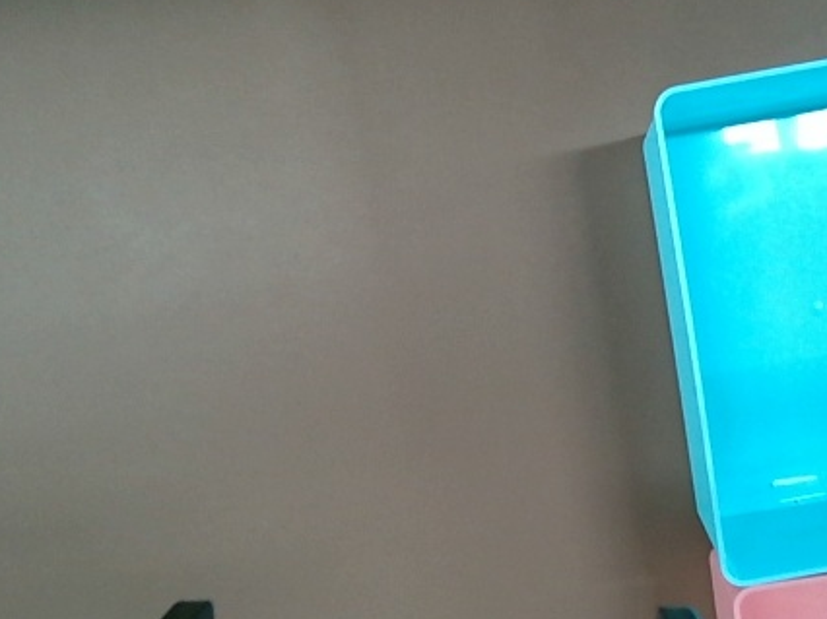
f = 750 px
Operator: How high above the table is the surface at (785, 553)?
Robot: Its height is 73 millimeters.
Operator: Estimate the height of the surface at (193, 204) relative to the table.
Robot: It's 0 millimeters up.
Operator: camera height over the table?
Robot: The camera is at 581 millimeters.
